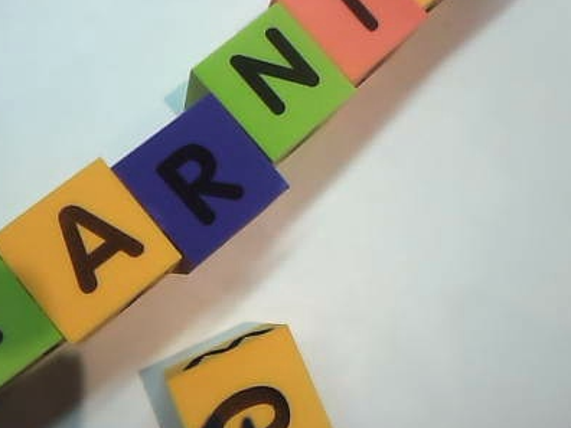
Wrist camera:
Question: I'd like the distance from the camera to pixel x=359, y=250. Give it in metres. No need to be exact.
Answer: 0.32 metres.

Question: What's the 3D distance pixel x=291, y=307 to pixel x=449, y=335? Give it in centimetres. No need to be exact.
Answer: 8 centimetres.

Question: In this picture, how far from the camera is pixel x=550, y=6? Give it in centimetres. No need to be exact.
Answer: 36 centimetres.

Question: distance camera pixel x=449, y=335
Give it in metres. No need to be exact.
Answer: 0.32 metres.

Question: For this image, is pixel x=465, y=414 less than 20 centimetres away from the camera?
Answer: Nope.

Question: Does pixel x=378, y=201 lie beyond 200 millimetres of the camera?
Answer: Yep.

